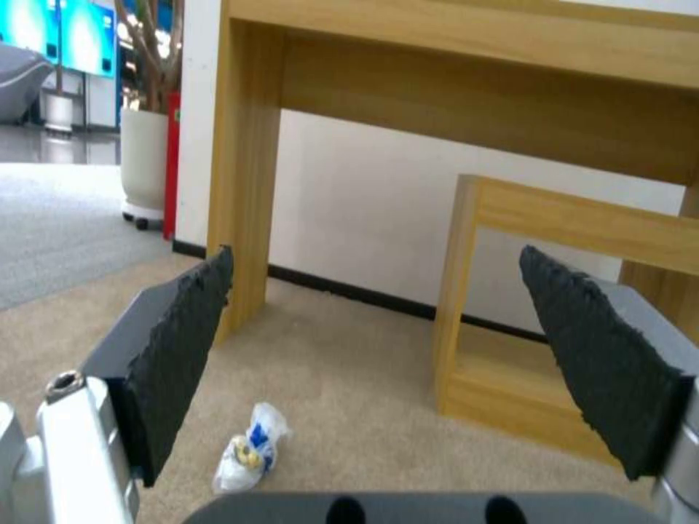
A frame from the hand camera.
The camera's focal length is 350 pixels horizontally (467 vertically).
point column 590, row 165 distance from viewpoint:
107.3 centimetres.
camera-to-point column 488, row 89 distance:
109.1 centimetres.
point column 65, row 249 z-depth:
147.4 centimetres.
